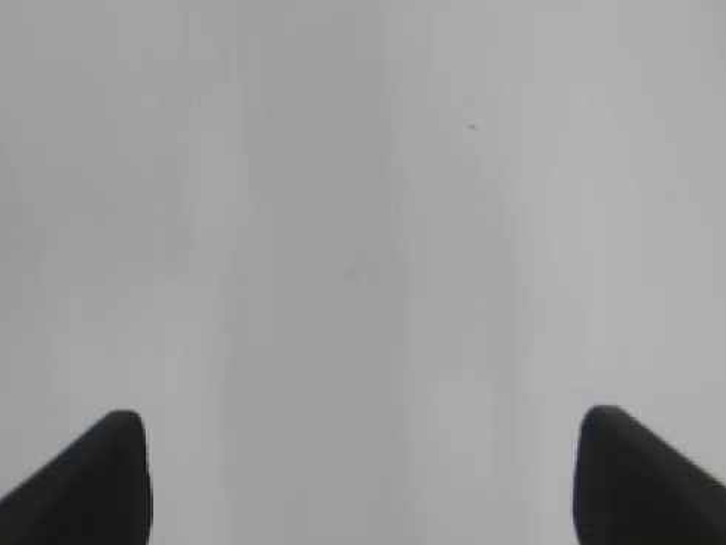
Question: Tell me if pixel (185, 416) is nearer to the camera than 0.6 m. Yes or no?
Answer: Yes.

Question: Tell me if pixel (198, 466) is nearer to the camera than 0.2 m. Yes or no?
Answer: No.

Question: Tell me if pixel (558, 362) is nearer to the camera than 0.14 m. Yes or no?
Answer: No.

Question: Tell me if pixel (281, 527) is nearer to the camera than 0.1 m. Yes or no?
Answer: No.

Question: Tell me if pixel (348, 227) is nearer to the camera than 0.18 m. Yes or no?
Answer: No.

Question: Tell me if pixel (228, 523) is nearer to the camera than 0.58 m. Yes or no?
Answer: Yes.

